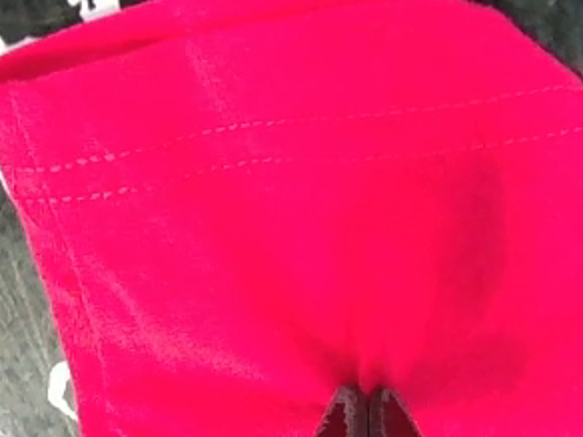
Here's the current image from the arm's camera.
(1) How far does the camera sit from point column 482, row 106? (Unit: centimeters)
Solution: 12.7 centimetres
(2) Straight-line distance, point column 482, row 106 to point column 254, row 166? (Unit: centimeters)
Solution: 3.9 centimetres
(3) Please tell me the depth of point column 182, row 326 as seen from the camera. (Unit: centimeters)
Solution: 13.9 centimetres
